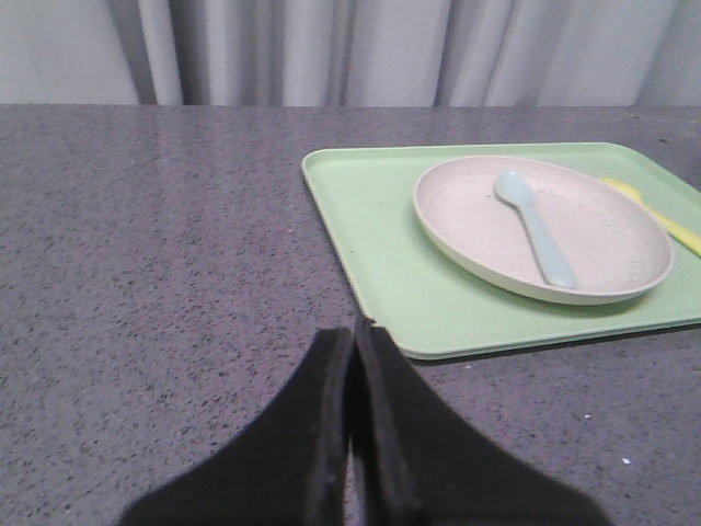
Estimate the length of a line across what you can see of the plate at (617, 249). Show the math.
Real size ≈ 19.4 cm
Edge pixels: (414, 188), (667, 272)
Size in the image = √((667 − 414)² + (272 − 188)²) = 267 px
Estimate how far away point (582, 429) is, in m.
0.299
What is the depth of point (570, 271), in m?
0.398
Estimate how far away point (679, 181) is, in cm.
55.0
